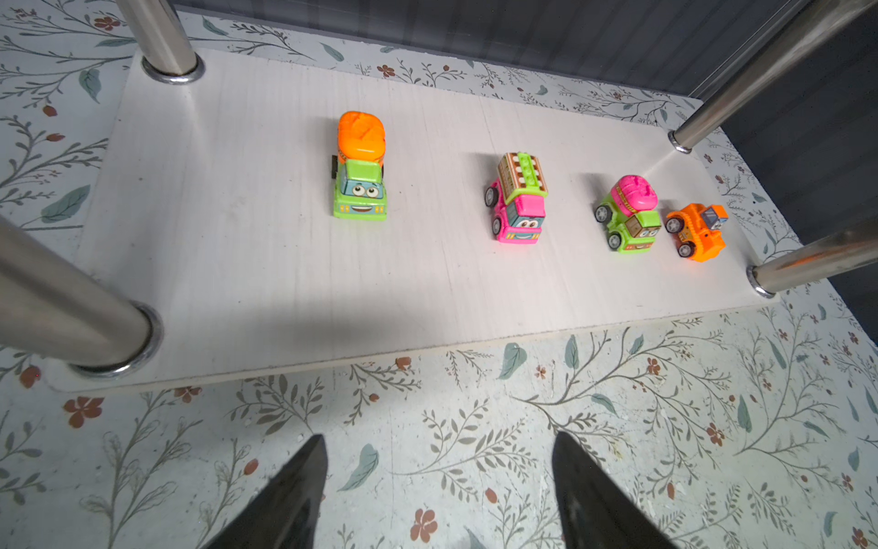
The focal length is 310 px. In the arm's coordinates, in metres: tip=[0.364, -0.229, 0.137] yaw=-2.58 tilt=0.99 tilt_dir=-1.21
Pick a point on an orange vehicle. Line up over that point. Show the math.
Orange vehicle: at (696, 223)
Spot straight below the gripper: (382, 453)
Gap right in the picture: about 0.233 m
Gap up in the picture: about 0.151 m
Picture right, in the arm's axes = (cos(yaw), sin(yaw)) = (cos(-2.58), sin(-2.58)) = (-0.846, -0.533)
Picture up, in the arm's axes = (-sin(yaw), cos(yaw)) = (0.533, -0.846)
Move = gap right * picture right + gap up * picture up = 0.233 * (-0.846, -0.533) + 0.151 * (0.533, -0.846) = (-0.117, -0.252) m
Target = tip + move = (0.364, -0.229) + (-0.117, -0.252) = (0.247, -0.481) m
Length of the move = sqrt((-0.117)^2 + (-0.252)^2) = 0.278 m
Already lined up (within 0.02 m)? 0.278 >= 0.02, so no
